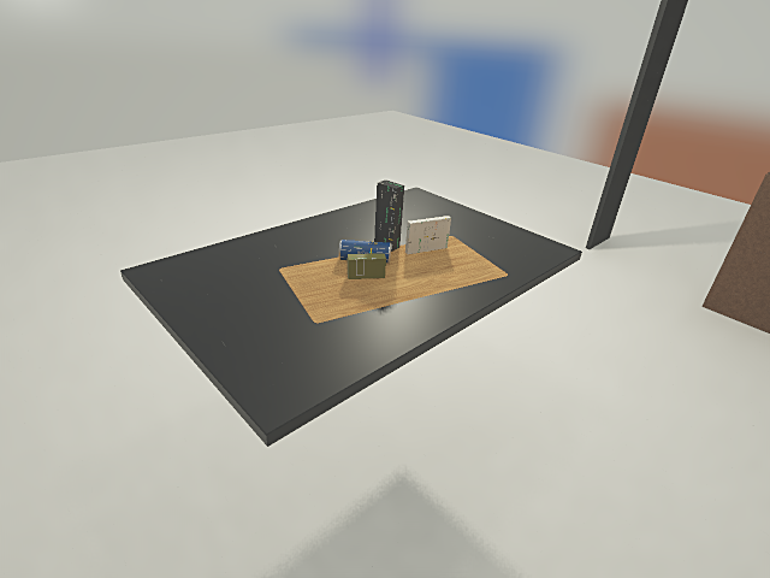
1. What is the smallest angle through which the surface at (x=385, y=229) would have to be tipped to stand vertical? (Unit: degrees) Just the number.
0
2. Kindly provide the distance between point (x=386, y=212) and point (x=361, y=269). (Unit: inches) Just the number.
8
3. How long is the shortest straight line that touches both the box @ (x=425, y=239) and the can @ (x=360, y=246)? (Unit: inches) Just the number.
2
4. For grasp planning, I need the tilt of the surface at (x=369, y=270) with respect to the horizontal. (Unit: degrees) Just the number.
90
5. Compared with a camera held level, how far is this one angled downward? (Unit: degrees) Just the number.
31
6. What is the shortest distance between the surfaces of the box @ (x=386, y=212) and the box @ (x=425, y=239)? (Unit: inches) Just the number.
1
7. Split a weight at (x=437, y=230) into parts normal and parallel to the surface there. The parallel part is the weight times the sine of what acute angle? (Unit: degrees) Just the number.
90
